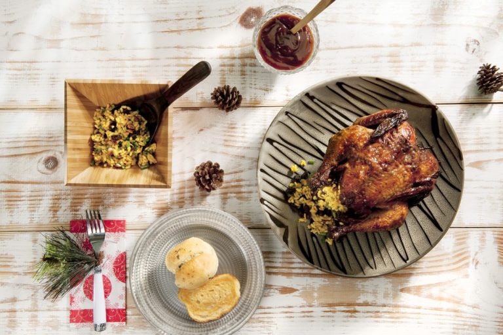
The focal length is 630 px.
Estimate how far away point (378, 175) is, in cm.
91.2
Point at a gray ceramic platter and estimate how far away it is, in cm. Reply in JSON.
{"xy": [312, 143], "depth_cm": 101.3}
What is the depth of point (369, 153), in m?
0.914
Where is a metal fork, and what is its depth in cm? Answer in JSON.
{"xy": [97, 278], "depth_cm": 102.9}
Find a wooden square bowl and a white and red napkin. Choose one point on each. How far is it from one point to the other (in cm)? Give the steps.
Wooden square bowl: pixel (84, 126), depth ≈ 97.5 cm
White and red napkin: pixel (109, 277), depth ≈ 105.3 cm
Difference in the image plane ≈ 24.8 cm
Depth difference = 105.3 - 97.5 = 7.8 cm
Total distance = √(difference in the image plane² + depth difference²) = √(24.8² + 7.8²) = 26.0 cm
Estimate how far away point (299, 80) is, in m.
1.046
